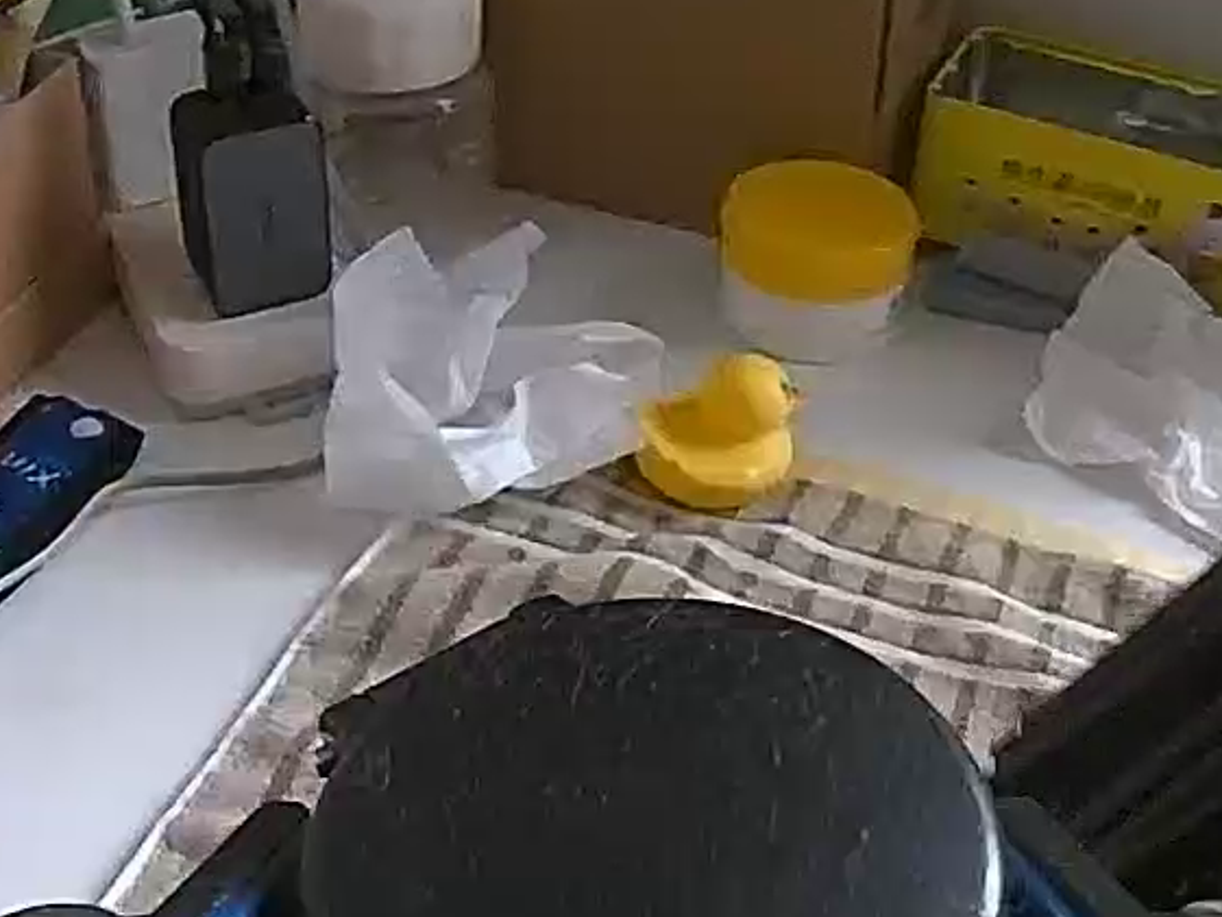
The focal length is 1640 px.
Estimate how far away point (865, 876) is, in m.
0.110
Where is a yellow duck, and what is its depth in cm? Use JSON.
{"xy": [719, 445], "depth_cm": 48.0}
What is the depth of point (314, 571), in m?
0.460
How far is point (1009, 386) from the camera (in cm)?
54.5
